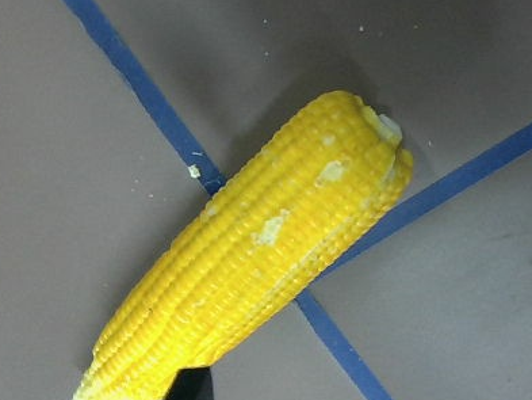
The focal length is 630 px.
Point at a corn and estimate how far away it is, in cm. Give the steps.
Position in the image: (335, 168)
Opposite edges: (189, 227), (274, 312)
Apparent size = sqrt((274 - 189)^2 + (312 - 227)^2) = 120 px
True size ≈ 4.6 cm
Depth = focal length * true size / apparent size = 630 * 4.6 / 120 = 24.1 cm
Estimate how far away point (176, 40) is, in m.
0.256
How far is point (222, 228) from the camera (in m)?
0.232
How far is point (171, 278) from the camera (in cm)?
24.0
